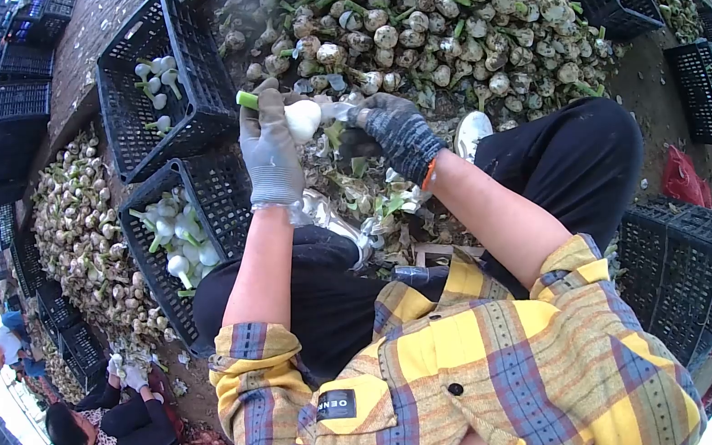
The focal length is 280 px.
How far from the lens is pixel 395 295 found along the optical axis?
37.8cm

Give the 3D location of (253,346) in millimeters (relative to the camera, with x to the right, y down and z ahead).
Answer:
(-101, 121, 243)

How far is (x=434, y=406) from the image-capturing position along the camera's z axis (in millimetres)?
177

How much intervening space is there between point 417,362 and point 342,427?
8.7 cm

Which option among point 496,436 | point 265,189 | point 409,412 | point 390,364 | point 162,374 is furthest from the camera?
point 162,374

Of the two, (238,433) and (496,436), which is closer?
(496,436)

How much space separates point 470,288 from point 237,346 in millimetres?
277

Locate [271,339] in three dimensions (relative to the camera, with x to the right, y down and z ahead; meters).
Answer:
(-0.084, 0.116, 0.253)

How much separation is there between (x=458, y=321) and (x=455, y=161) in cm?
15.8

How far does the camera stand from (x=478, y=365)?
18.8 centimetres

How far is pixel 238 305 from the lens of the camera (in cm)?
25.9

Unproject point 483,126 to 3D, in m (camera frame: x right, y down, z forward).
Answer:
(0.294, -0.223, 0.574)

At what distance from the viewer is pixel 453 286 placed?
32.8 centimetres

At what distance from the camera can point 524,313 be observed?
202 millimetres

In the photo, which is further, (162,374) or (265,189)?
(162,374)

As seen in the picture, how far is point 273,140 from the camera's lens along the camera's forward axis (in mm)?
252

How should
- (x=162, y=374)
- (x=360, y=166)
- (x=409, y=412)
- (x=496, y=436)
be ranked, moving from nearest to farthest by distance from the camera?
(x=496, y=436) < (x=409, y=412) < (x=360, y=166) < (x=162, y=374)

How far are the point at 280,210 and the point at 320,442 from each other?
0.715ft

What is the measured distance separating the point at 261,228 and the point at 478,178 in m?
0.223

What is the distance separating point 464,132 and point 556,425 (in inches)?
23.50

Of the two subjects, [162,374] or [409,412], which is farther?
[162,374]

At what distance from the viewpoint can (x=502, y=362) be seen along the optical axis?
0.178 meters

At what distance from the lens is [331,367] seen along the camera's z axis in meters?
0.333
